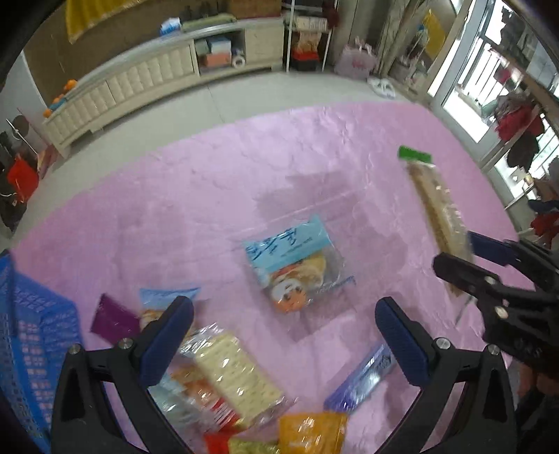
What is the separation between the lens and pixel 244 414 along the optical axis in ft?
0.414

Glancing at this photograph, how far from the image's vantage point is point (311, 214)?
22.9cm

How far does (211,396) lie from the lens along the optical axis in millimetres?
146

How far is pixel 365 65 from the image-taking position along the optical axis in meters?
1.074

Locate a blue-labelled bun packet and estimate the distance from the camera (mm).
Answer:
(297, 262), 172 mm

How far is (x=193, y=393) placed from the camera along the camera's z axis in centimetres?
14.6

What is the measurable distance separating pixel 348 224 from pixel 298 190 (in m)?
0.068

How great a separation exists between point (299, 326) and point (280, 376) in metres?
0.051

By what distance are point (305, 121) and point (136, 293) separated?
1.049ft

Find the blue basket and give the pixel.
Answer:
(31,346)

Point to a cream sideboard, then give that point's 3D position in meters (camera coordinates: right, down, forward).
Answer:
[140,84], at (-0.823, -0.864, 0.803)

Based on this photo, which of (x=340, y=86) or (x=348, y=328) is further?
(x=340, y=86)

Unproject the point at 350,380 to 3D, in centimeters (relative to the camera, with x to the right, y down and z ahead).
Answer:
(6.2, 13.4, 15.5)

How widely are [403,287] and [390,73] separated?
190.7 centimetres

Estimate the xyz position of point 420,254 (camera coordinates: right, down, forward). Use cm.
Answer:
(16.4, 2.5, 21.6)

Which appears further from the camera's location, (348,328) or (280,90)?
(280,90)

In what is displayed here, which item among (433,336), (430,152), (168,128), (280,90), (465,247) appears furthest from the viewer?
(280,90)

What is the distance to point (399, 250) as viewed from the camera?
8.55 inches

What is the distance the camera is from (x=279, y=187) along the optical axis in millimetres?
241

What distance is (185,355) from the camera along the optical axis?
0.157 meters
